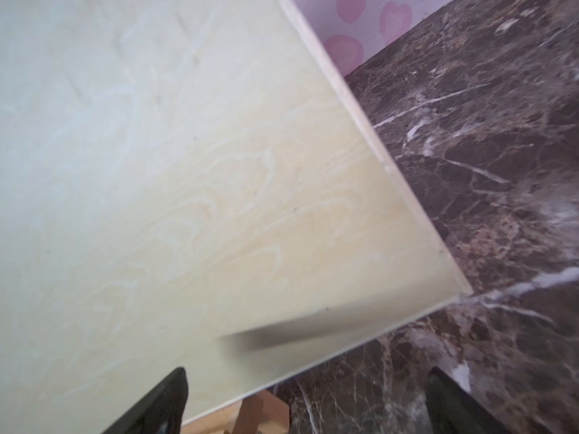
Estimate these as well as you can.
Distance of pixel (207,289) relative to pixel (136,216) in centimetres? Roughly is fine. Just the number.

4

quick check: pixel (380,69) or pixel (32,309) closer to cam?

pixel (32,309)

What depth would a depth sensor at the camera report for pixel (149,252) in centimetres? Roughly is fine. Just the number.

10

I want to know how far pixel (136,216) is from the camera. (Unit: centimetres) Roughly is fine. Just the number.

9

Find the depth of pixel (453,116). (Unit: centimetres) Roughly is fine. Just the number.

19

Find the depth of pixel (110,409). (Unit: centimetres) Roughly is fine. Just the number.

15

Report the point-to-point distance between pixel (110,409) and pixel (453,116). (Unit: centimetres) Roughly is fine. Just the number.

30

